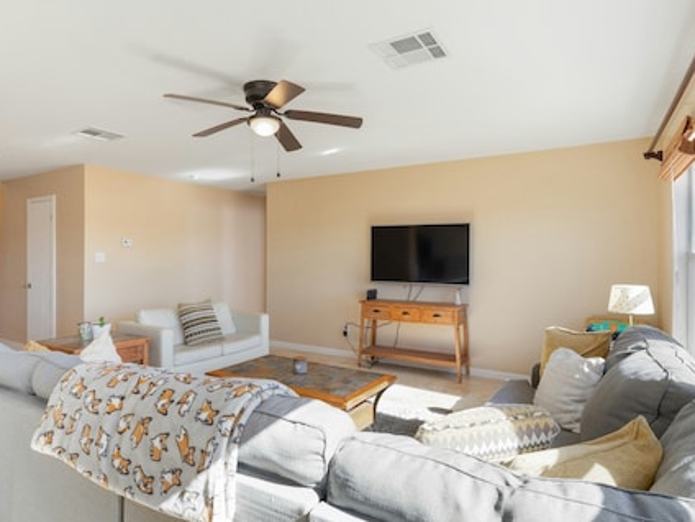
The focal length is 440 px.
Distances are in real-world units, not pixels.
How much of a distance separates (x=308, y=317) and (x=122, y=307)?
2.38m

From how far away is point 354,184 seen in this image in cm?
562

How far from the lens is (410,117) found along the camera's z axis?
3475 millimetres

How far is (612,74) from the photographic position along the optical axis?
2.72m

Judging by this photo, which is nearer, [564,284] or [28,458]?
[28,458]

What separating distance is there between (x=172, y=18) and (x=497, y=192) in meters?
3.62

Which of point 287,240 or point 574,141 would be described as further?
point 287,240

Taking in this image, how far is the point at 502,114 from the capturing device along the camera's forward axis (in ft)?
11.2

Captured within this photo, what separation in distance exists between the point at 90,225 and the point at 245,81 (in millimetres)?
3400

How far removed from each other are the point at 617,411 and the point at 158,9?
8.13ft

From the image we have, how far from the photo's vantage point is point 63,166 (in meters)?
5.15

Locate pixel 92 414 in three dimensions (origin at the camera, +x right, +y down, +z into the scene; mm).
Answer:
(-723, 433, 1220)

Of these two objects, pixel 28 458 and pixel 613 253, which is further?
pixel 613 253

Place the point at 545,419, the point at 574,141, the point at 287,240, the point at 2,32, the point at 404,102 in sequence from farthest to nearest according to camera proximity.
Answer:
the point at 287,240 → the point at 574,141 → the point at 404,102 → the point at 2,32 → the point at 545,419

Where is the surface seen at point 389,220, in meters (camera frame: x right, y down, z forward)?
(0.49, -0.49, 5.36)

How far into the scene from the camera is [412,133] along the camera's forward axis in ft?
12.8

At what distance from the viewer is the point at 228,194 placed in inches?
275

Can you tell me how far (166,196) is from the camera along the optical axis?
599 cm

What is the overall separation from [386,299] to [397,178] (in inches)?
57.5

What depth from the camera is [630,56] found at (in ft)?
8.16

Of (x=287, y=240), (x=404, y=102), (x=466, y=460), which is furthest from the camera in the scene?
(x=287, y=240)

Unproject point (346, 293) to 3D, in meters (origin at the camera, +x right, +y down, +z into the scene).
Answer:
(-0.02, 0.41, 5.68)

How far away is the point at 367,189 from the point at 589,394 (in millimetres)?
3849
